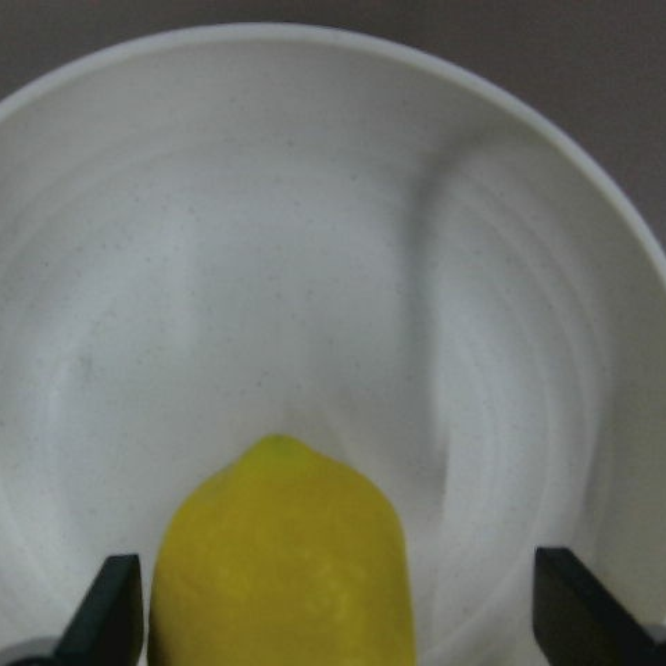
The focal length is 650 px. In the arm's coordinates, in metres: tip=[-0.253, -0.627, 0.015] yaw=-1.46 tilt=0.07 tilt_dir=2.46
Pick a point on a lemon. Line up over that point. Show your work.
Lemon: at (280, 569)
Where the gripper would land: (332, 545)
Error right in the image ≈ -0.011 m
Error up in the image ≈ 0.021 m, after correcting for the viewing angle (in raw pixels, the point is below the landing spot)
Image right, in the arm's axes = (cos(yaw), sin(yaw)) = (cos(-1.46), sin(-1.46)) = (0.111, -0.994)
Image up, in the arm's axes = (-sin(yaw), cos(yaw)) = (0.994, 0.111)
Move = error right * image right + error up * image up = -0.011 * (0.111, -0.994) + 0.021 * (0.994, 0.111) = (0.020, 0.013) m
Target = tip + move = (-0.253, -0.627) + (0.020, 0.013) = (-0.233, -0.614) m
Distance to move = sqrt(0.020^2 + 0.013^2) = 0.024 m
Lined up before the move (within 0.02 m)? 0.024 >= 0.02, so no
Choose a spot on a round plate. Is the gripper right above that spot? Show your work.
Round plate: at (217, 239)
Where the gripper would land: (332, 545)
Error right in the image ≈ -0.027 m
Error up in the image ≈ 0.082 m
Image right, in the arm's axes = (cos(yaw), sin(yaw)) = (cos(-1.46), sin(-1.46)) = (0.111, -0.994)
Image up, in the arm's axes = (-sin(yaw), cos(yaw)) = (0.994, 0.111)
Move = error right * image right + error up * image up = -0.027 * (0.111, -0.994) + 0.082 * (0.994, 0.111) = (0.079, 0.036) m
Target = tip + move = (-0.253, -0.627) + (0.079, 0.036) = (-0.174, -0.591) m
Distance to move = sqrt(0.079^2 + 0.036^2) = 0.087 m
Lined up (within 0.02 m)? 0.087 >= 0.02, so no
